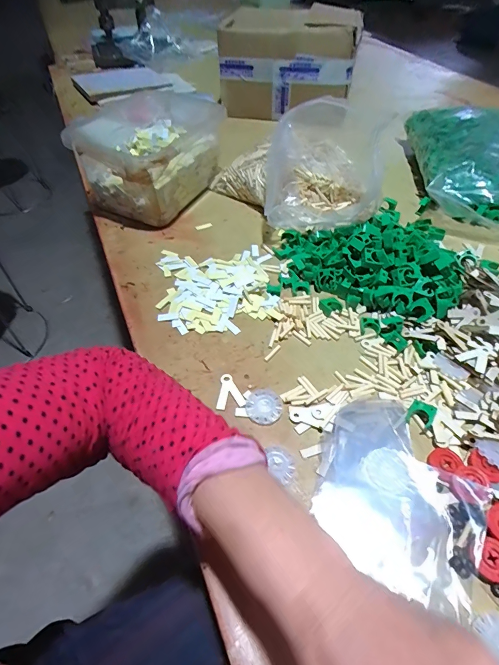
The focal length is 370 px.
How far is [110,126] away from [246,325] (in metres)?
0.425

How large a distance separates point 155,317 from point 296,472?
0.848ft

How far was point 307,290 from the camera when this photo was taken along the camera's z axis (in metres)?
0.511

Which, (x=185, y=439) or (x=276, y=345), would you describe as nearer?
(x=185, y=439)

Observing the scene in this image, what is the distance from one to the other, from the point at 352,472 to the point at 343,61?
2.725 ft

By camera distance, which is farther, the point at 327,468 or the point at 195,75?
the point at 195,75

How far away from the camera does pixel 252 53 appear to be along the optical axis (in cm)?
81.7

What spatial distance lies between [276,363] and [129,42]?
1.157 m

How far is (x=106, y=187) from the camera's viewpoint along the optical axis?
59.8cm

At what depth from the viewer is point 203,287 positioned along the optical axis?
0.505 m

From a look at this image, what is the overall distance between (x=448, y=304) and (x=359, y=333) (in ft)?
0.375

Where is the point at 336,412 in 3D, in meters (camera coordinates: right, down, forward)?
(0.092, 0.085, 0.389)

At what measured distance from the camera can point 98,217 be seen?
1.997 ft

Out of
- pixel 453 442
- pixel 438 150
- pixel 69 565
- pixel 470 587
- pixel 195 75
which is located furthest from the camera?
pixel 195 75

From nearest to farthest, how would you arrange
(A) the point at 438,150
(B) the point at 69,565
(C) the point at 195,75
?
(A) the point at 438,150
(B) the point at 69,565
(C) the point at 195,75

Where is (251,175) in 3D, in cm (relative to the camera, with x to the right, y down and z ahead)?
(0.3, -26.0, 60.9)

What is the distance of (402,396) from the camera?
1.333ft

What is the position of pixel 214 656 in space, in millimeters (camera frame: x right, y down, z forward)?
(-33, 300, 340)

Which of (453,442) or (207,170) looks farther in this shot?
(207,170)

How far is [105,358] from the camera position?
29.9cm

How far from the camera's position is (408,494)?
0.339m

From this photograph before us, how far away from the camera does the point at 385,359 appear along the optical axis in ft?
1.435

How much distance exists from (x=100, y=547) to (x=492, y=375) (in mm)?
961
